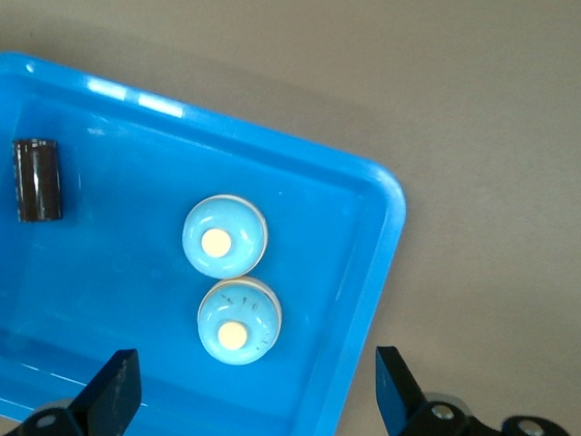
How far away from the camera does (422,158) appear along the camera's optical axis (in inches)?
12.09

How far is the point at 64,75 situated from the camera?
27.9 cm

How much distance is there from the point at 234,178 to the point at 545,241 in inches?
9.62

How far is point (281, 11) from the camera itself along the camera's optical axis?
0.302 metres

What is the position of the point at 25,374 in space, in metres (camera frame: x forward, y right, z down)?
(0.320, -0.214, 0.126)

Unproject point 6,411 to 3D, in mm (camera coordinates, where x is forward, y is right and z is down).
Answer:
(301, -215, 147)

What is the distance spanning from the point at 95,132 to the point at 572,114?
0.368 m

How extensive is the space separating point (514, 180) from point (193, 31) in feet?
0.895

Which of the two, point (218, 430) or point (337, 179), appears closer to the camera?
point (337, 179)

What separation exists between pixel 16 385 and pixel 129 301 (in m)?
0.110

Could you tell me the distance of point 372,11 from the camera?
30.0 centimetres

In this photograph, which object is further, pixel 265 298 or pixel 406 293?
pixel 406 293

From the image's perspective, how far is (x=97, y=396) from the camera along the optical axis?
116 mm

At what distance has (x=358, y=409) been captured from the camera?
0.322 metres

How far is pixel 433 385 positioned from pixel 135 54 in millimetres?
352

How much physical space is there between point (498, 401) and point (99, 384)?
311 millimetres

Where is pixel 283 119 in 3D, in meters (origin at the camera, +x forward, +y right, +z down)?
(0.308, -0.006, -0.076)

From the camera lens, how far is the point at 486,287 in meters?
0.313

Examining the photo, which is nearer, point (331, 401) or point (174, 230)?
point (331, 401)

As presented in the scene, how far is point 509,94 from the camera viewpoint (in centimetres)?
30.2

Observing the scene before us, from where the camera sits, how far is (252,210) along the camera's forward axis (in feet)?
0.957
